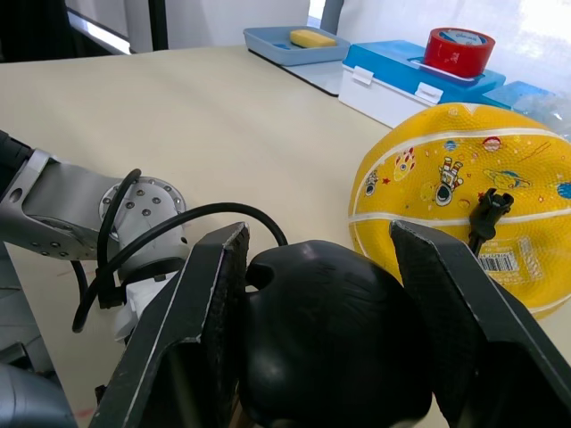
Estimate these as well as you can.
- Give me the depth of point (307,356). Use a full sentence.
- The range from the camera to point (307,356) is 2.6 inches.
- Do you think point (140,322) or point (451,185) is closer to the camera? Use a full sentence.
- Measured from the camera, the closer of point (140,322) and point (451,185) is point (140,322).
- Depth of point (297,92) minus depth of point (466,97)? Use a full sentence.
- Point (297,92) sits deeper in the scene than point (466,97), by 6.5 inches.
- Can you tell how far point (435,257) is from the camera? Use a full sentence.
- Judging by eye, point (435,257) is 2.8 inches from the camera.
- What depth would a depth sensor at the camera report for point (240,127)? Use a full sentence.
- The scene depth at point (240,127) is 21.1 inches.
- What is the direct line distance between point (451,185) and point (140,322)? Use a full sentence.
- The estimated distance from point (140,322) to point (451,185) is 9.5 inches.
